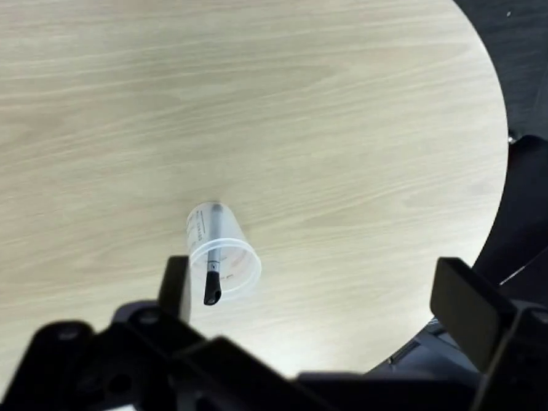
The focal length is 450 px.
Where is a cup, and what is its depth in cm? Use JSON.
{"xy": [214, 234], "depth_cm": 53.5}
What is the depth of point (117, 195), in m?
0.578
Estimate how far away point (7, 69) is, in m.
0.472
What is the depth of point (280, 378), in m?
0.087
